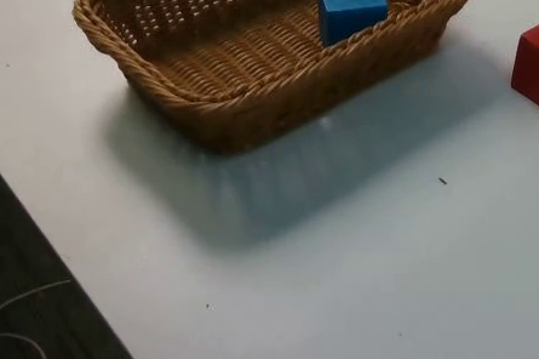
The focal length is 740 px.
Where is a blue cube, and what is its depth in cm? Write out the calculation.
Pixel: (351, 1)
Edges: (319, 12), (387, 5)
Size in the image = √((387 - 319)² + (12 - 5)²) = 68 px
Actual size ≈ 5.4 cm
Depth = focal length × actual size / size in the image = 740 × 5.4 / 68 = 58.8 cm
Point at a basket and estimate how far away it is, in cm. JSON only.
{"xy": [208, 29], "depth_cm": 65.1}
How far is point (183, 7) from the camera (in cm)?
63.3
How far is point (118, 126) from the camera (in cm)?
57.5
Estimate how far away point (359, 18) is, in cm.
59.0
